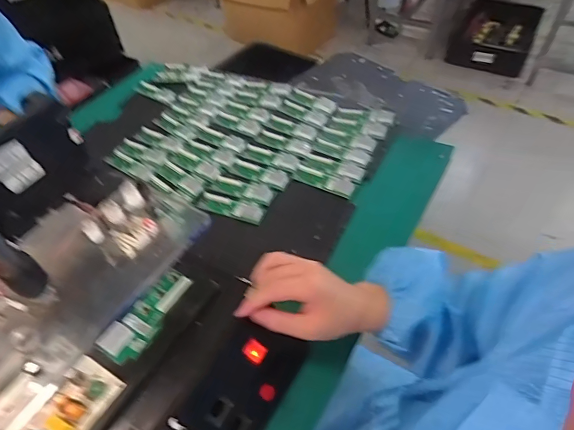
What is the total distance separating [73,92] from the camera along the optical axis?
169.2 centimetres

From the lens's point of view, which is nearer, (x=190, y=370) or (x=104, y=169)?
(x=190, y=370)

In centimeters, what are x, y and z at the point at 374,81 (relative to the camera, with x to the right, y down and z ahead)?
(24.3, -37.0, 110.0)

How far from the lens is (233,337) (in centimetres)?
39.6

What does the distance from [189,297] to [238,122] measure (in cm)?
41.5

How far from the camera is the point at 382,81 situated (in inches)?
42.96

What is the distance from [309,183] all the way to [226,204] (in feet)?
0.43

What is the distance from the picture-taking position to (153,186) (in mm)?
640

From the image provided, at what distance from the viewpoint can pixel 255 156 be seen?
668mm

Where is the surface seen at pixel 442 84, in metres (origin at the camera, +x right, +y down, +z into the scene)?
(0.783, -0.661, 2.007)

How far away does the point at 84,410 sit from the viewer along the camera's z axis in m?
0.33

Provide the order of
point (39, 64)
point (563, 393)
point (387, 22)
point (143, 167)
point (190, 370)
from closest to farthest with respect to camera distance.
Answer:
point (563, 393)
point (190, 370)
point (143, 167)
point (39, 64)
point (387, 22)

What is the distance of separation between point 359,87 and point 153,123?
57.8 cm

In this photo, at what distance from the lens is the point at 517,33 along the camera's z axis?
238.0cm

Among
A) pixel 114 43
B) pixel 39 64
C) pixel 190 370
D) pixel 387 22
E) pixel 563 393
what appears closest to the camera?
pixel 563 393

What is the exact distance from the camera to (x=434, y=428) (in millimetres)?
320

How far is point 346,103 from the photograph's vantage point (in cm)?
73.9

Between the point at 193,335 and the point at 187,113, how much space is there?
1.631 ft

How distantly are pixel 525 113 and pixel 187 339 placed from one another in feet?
7.22

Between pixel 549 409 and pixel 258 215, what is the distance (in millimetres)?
418

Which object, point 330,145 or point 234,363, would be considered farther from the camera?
point 330,145

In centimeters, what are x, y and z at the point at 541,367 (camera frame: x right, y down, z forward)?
(16.4, 9.8, 25.6)

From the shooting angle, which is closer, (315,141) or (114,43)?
(315,141)
